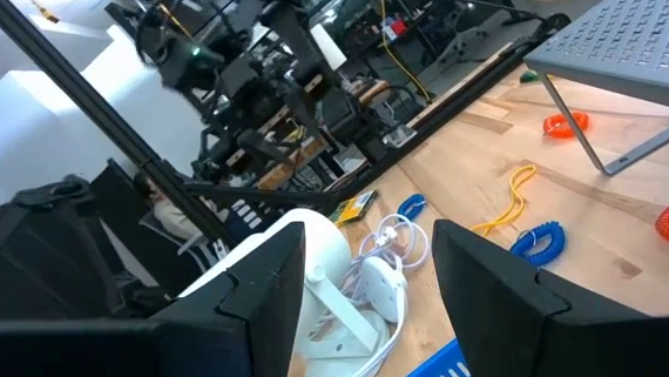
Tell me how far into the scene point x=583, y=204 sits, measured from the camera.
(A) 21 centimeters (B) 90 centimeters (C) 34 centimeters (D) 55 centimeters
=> (C)
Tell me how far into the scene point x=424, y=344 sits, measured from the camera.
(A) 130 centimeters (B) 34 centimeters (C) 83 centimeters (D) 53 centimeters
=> (B)
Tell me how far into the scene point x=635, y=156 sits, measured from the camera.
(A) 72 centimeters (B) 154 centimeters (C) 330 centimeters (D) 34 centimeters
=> (D)
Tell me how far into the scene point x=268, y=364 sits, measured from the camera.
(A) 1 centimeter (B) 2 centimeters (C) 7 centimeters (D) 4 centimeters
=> (C)
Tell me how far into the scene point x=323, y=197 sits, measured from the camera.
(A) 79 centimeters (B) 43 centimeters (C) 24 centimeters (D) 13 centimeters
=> (A)
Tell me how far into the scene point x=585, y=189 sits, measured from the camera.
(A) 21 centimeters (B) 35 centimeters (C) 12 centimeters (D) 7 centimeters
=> (B)
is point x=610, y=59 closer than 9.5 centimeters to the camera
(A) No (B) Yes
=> (A)
